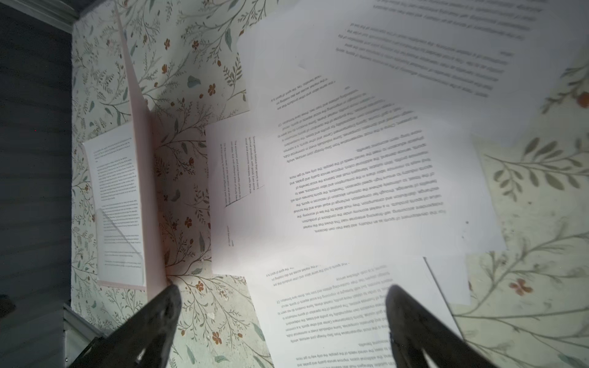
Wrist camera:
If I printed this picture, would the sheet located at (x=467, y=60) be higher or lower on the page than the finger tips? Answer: higher
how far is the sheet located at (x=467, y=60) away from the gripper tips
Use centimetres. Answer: roughly 23.0 centimetres
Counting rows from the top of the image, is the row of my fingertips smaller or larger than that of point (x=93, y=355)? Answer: smaller
